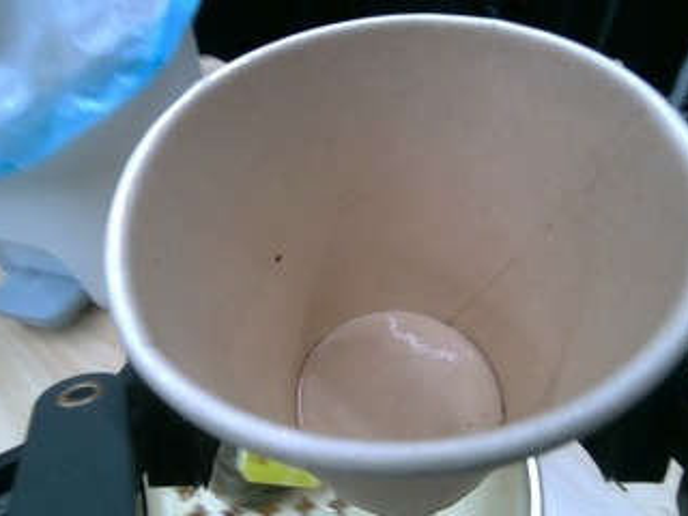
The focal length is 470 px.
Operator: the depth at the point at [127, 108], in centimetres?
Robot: Around 27.4cm.
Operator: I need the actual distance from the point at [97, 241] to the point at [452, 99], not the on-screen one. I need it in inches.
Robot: It comes to 11.2in.
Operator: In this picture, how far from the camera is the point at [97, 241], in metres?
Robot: Looks like 0.309m.
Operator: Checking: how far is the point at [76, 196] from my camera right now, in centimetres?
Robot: Approximately 28.0cm.
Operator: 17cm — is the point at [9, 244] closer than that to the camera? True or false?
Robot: False.
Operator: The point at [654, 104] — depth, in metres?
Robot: About 0.069m.
